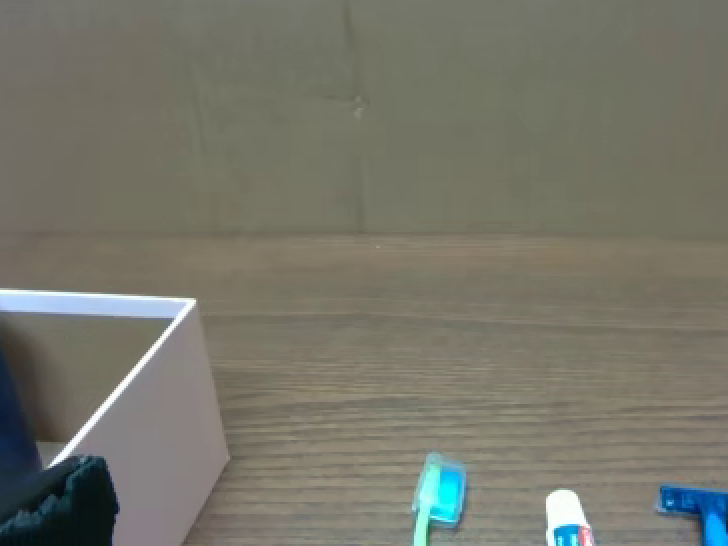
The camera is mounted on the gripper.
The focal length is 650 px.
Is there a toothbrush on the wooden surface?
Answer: Yes, there is.
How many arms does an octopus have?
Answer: Eight arms.
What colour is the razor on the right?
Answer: Blue.
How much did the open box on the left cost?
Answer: I can't tell what the box cost from a photo.
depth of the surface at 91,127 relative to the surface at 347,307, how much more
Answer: 0.117 m
